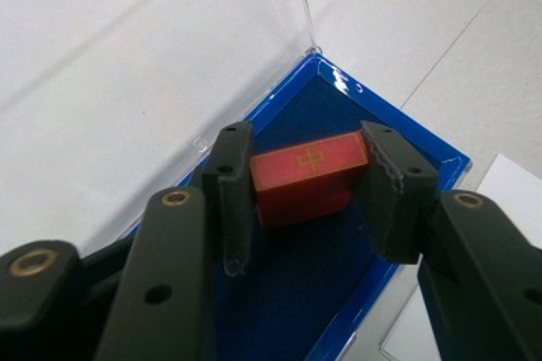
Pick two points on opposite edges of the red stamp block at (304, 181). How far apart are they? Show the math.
True span ≈ 3.5 cm
Edges: (256, 194), (367, 166)
Apparent span = √((367 - 256)² + (194 - 166)²) = 114 px
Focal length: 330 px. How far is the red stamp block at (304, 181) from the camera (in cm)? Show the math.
Depth = focal length · true span / apparent span = 330 · 3.5 / 114 = 10.1 cm
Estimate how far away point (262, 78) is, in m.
0.162
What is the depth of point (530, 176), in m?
0.150
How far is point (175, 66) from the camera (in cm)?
16.2
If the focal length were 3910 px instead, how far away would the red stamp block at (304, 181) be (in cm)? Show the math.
Depth = focal length · true span / apparent span = 3910 · 3.5 / 114 = 120.0 cm
